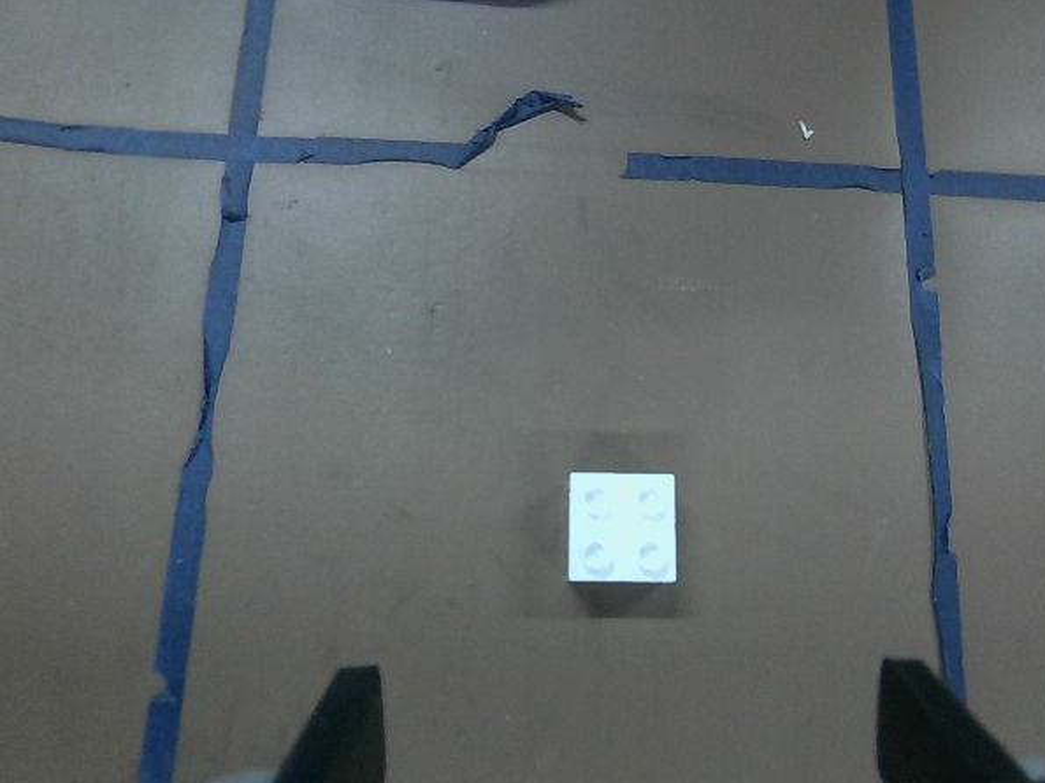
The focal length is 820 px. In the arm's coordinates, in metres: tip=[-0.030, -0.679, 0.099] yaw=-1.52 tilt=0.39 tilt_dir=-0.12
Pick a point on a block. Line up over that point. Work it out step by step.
Block: pixel (622, 513)
Where the gripper would land: (585, 658)
Offset right in the image ~ 0.010 m
Offset up in the image ~ 0.043 m
Image right, in the arm's axes = (cos(yaw), sin(yaw)) = (cos(-1.52), sin(-1.52)) = (0.051, -0.999)
Image up, in the arm's axes = (-sin(yaw), cos(yaw)) = (0.999, 0.051)
Move = offset right * image right + offset up * image up = 0.010 * (0.051, -0.999) + 0.043 * (0.999, 0.051) = (0.043, -0.008) m
Goal = tip + move = (-0.030, -0.679) + (0.043, -0.008) = (0.013, -0.687) m
Distance to move = sqrt(0.043**2 + (-0.008)**2) = 0.044 m
Lined up before moving (within 0.02 m)? 0.044 >= 0.02, so no
